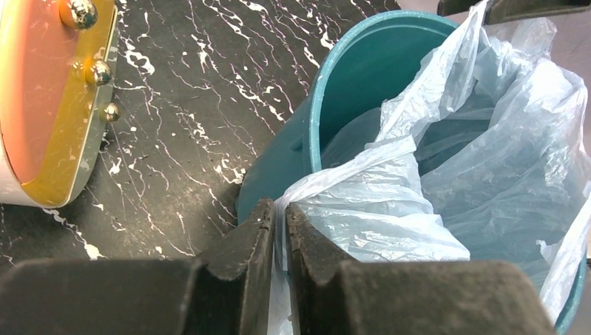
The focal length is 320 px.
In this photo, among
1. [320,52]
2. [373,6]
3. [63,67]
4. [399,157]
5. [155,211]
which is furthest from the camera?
[373,6]

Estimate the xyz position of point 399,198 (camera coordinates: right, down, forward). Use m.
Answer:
(0.049, 0.015, 0.154)

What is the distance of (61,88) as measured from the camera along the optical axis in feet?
0.69

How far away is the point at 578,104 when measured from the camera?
0.21 metres

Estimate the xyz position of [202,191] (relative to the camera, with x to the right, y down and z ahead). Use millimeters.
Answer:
(-121, 32, 410)

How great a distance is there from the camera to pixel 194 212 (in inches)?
15.74

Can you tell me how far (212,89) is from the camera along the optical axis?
45.5 centimetres

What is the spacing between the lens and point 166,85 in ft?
1.40

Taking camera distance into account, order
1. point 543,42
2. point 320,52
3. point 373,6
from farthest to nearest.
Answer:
point 373,6 → point 320,52 → point 543,42

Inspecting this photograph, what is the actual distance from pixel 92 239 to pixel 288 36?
0.42 meters

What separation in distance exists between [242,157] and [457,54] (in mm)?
300

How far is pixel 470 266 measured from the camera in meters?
0.03

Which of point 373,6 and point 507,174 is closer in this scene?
point 507,174

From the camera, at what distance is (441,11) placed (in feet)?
0.94

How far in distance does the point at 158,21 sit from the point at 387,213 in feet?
1.46

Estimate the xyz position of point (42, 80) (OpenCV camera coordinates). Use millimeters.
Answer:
(-151, -52, 183)

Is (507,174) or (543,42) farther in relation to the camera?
(543,42)

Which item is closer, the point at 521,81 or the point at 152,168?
the point at 521,81

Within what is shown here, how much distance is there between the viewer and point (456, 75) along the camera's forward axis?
0.22 metres

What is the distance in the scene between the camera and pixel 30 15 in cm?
16.1

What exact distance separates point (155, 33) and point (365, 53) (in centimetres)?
33.3

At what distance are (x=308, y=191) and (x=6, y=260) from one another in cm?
35.4

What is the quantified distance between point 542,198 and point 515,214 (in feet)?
0.06
